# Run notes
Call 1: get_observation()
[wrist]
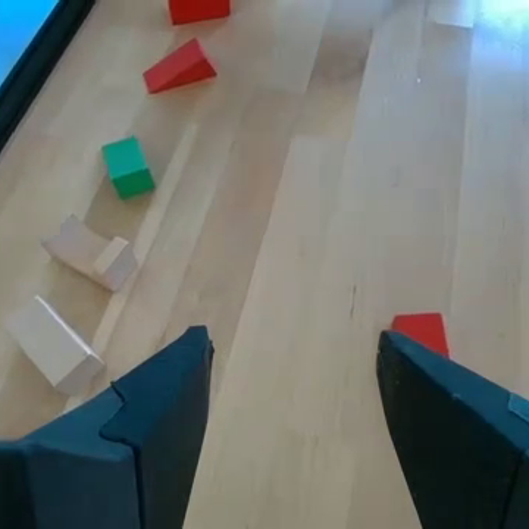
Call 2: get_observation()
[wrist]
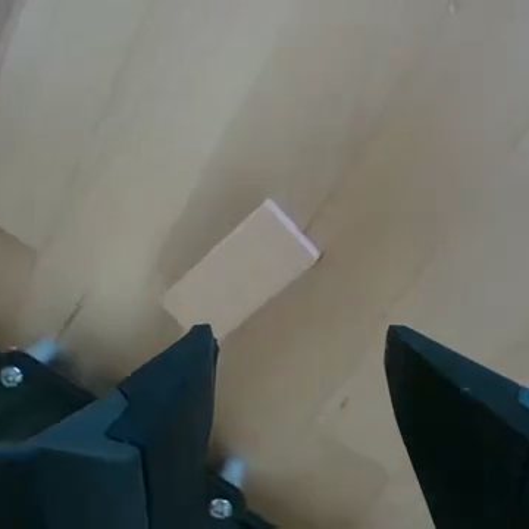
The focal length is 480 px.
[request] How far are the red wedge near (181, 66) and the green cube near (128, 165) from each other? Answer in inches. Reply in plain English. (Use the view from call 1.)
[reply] A straight line from the red wedge near (181, 66) to the green cube near (128, 165) would be 4.9 inches long.
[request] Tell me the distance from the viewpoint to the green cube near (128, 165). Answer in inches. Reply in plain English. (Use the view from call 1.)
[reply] From the lens, the green cube near (128, 165) is about 14.9 inches away.
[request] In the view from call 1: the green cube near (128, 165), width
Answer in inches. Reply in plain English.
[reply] The green cube near (128, 165) is roughly 1.3 inches across.
